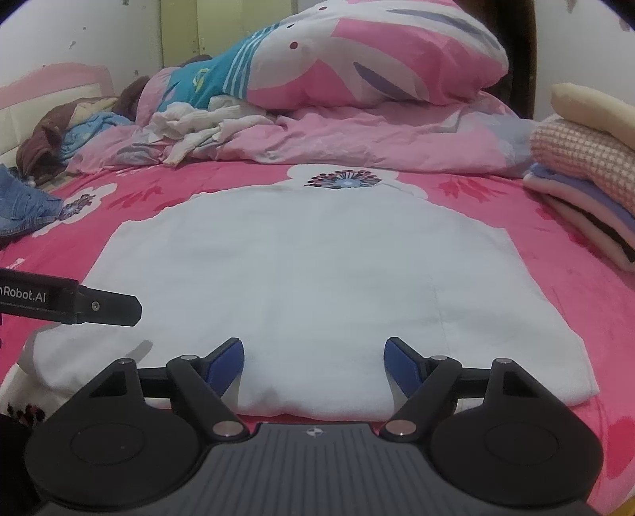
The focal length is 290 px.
| camera depth of the spot at pixel 266,31 (mm) | 589 |
| camera depth of the spot at pixel 299,41 (mm) | 534 |
| camera depth of the spot at pixel 299,38 (mm) | 532 |
| camera depth of the spot at pixel 266,188 (mm) | 333 |
| camera depth of the spot at pixel 272,361 (mm) | 160 |
| camera depth of the spot at pixel 451,345 (mm) | 157 |
| point-to-point distance the spot at pixel 266,31–the spot at pixel 266,188 (mm) | 608 |
| 3D dist the spot at pixel 299,38 to the spot at pixel 154,236 (mm) | 578 |
